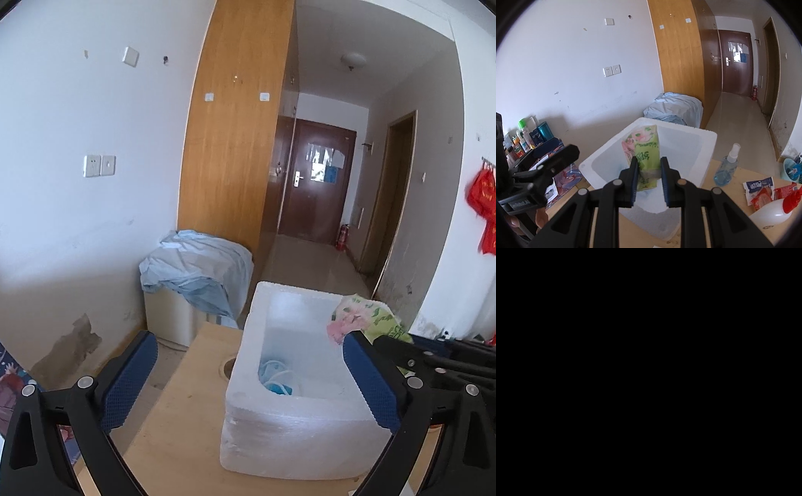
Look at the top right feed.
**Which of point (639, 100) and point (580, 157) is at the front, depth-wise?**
point (580, 157)

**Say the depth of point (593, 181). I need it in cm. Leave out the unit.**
13.6

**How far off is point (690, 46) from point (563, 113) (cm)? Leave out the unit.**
142.0

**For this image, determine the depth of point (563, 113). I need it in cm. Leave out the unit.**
69.0

